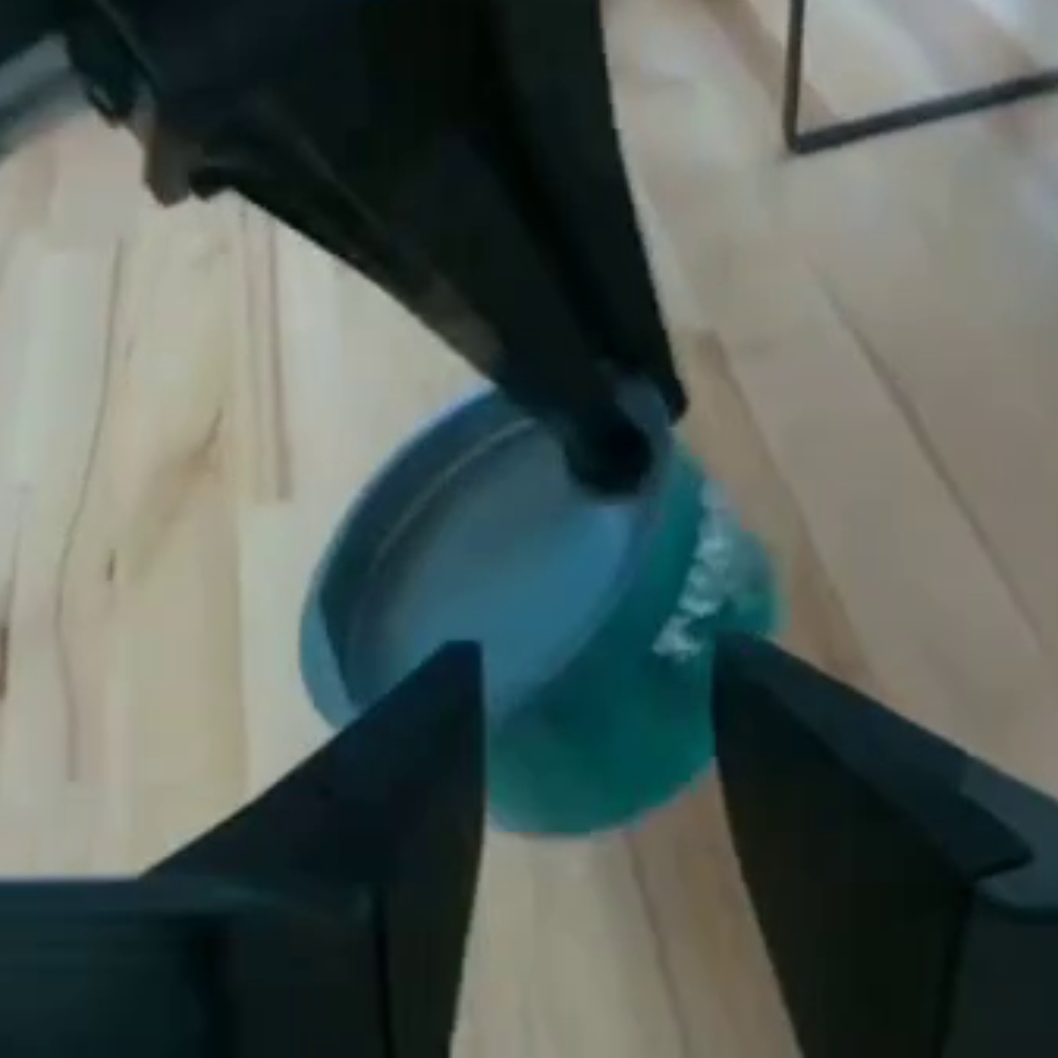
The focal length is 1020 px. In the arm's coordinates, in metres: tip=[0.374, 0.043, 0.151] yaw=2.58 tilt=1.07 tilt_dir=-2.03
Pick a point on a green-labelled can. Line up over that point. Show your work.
Green-labelled can: pixel (507, 560)
Where the gripper would land: (674, 1048)
Error right in the image ≈ -0.017 m
Error up in the image ≈ 0.050 m
Image right, in the arm's axes = (cos(yaw), sin(yaw)) = (cos(2.58), sin(2.58)) = (-0.846, 0.533)
Image up, in the arm's axes = (-sin(yaw), cos(yaw)) = (-0.533, -0.846)
Move = error right * image right + error up * image up = -0.017 * (-0.846, 0.533) + 0.050 * (-0.533, -0.846) = (-0.012, -0.051) m
Goal = tip + move = (0.374, 0.043) + (-0.012, -0.051) = (0.362, -0.008) m
Length of the move = sqrt((-0.012)^2 + (-0.051)^2) = 0.052 m
Already lined up (within 0.02 m)? 0.052 >= 0.02, so no
